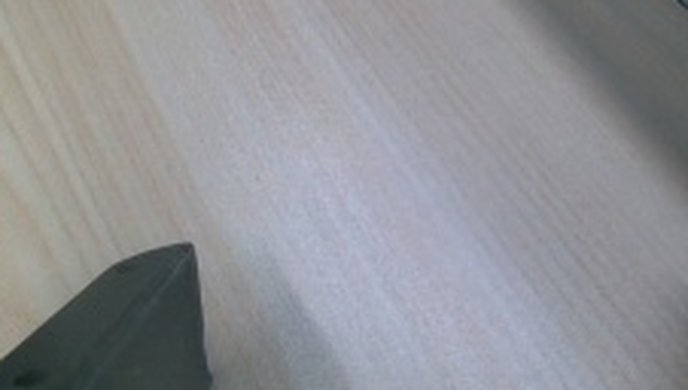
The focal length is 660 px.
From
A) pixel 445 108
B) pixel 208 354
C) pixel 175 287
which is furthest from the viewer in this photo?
pixel 445 108

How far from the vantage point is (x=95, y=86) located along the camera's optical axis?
0.455 ft

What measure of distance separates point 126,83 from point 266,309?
0.194ft

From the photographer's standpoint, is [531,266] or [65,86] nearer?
[531,266]

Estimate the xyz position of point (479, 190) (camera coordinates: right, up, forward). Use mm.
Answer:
(24, 1, 117)

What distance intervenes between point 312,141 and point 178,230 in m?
0.03

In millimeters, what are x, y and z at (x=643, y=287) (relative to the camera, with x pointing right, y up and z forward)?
(49, -15, 103)

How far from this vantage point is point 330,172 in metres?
0.12

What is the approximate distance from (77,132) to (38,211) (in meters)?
0.02

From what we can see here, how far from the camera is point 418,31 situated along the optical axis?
0.456ft

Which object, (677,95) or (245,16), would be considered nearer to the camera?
(677,95)

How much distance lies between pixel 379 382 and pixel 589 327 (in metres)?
0.03

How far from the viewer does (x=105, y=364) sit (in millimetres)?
66

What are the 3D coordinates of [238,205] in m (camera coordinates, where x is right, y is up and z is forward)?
(-0.018, -0.002, 0.120)

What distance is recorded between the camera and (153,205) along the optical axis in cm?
12.2

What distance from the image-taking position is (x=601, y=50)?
0.13 meters

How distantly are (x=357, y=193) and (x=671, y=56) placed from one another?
0.07 m

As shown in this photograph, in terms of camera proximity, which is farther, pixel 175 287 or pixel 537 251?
pixel 537 251

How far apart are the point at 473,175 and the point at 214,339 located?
53 millimetres

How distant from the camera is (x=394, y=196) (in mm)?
118

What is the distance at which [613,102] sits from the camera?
4.88 inches

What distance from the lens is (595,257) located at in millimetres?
107

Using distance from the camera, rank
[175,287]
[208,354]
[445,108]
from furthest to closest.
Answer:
[445,108], [208,354], [175,287]
